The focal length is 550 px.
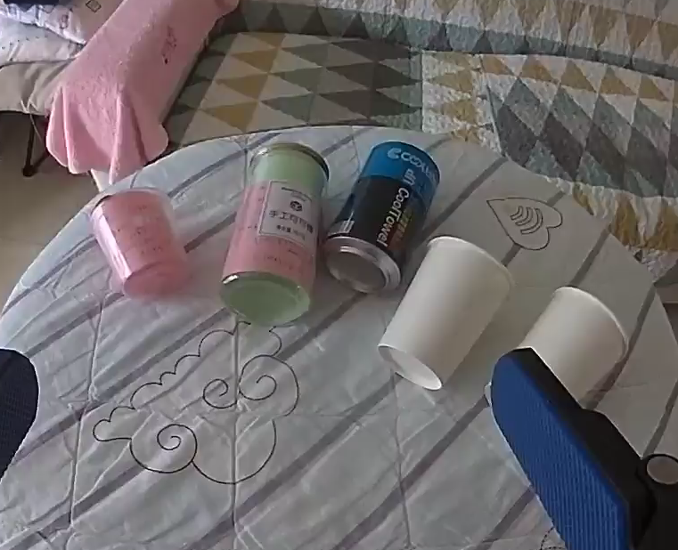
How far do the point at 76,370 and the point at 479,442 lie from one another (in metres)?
0.298

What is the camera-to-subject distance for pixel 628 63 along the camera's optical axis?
125.5 centimetres

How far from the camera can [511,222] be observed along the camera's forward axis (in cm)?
48.1

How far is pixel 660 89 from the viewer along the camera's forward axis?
122.2 cm

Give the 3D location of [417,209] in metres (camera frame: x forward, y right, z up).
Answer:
(0.425, 0.062, 0.050)

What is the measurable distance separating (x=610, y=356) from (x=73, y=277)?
0.424 metres

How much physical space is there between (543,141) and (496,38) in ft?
1.220

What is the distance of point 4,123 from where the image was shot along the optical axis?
1.597m

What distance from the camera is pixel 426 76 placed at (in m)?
1.209

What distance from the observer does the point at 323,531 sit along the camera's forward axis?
0.328 m

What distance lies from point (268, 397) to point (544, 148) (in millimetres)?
884

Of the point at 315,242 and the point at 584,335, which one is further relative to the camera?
the point at 315,242

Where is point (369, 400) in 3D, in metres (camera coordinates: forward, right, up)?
(0.383, 0.023, -0.089)

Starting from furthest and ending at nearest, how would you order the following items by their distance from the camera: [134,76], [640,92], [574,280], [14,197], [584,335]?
[14,197] → [640,92] → [134,76] → [574,280] → [584,335]

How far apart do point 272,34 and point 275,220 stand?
1.056 meters

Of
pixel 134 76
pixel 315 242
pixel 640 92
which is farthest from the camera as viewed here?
pixel 640 92

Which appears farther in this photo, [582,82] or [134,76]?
[582,82]

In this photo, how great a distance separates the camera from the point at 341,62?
122.4cm

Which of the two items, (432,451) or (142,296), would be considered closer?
(432,451)

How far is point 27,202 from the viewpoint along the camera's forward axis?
1.418 metres

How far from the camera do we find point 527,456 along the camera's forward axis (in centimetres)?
9.7

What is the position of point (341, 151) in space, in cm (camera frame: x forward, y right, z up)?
(52.7, 0.4, 12.0)

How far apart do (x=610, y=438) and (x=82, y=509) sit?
1.130 feet
